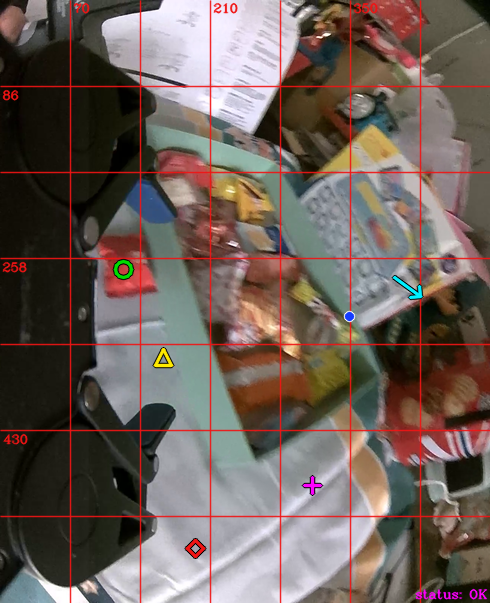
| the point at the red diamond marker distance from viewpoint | 17.0 cm |
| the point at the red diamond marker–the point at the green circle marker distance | 25.1 cm |
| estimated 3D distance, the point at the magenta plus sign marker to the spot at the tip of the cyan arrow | 30.8 cm |
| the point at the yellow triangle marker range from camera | 23.8 cm |
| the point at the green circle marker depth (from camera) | 23.1 cm |
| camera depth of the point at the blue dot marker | 36.3 cm |
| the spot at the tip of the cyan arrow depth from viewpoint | 36.3 cm |
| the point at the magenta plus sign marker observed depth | 26.3 cm |
